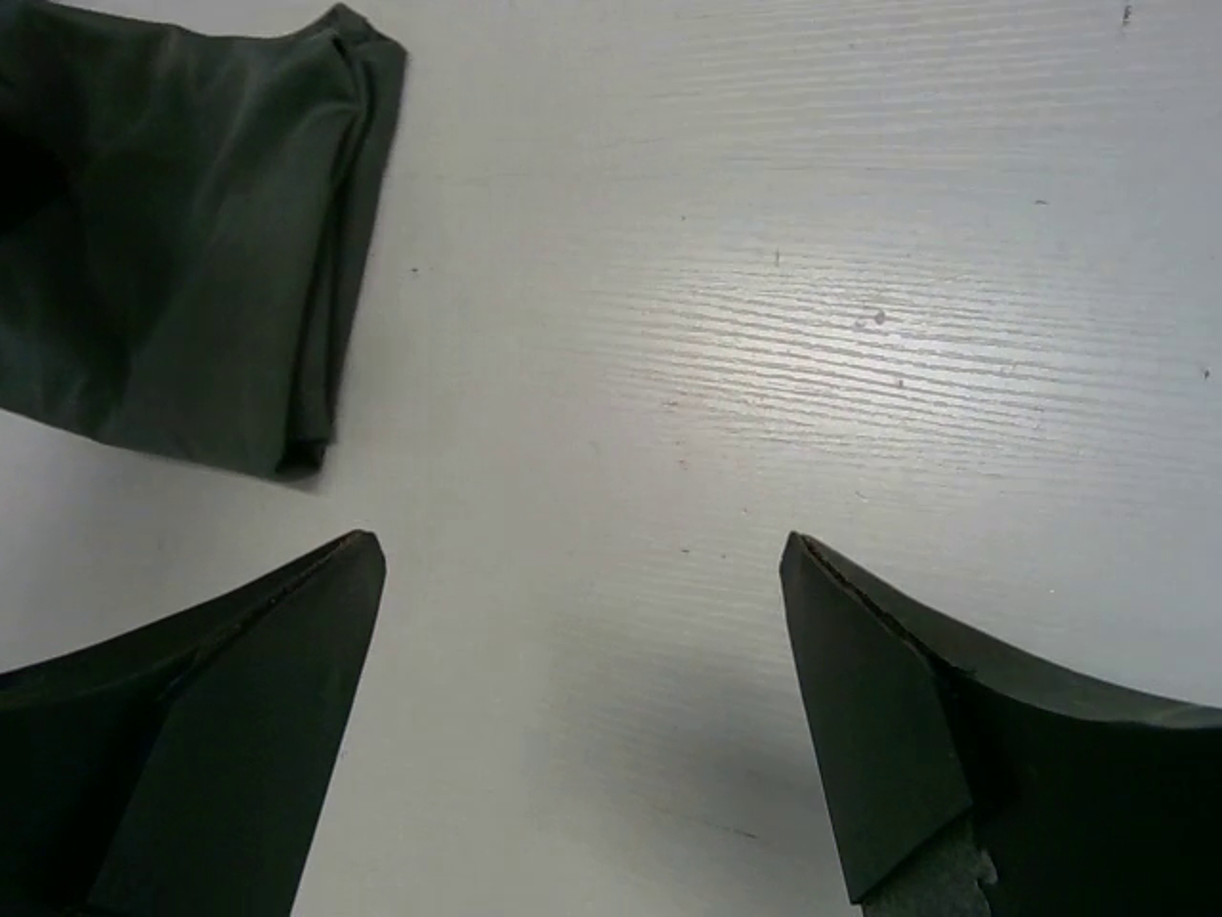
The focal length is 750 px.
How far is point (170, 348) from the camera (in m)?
0.35
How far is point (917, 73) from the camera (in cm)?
24.3
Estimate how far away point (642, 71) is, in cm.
28.0
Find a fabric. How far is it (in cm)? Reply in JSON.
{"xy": [193, 180], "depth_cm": 34.8}
